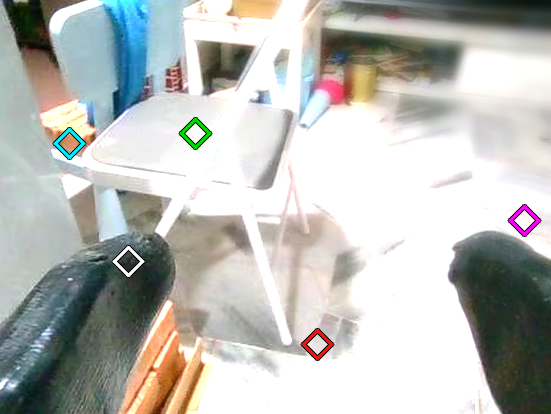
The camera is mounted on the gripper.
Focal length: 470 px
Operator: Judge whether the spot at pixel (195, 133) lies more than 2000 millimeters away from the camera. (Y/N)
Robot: N
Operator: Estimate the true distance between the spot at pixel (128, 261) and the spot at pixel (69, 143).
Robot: Roughly 1127 millimeters
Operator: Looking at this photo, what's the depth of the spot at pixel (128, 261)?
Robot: Roughly 84 millimeters
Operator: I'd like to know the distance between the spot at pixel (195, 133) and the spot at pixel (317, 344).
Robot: Roughly 529 millimeters
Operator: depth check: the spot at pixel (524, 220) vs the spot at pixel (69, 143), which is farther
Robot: The spot at pixel (524, 220)
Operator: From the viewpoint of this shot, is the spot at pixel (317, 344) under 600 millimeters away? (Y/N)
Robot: N
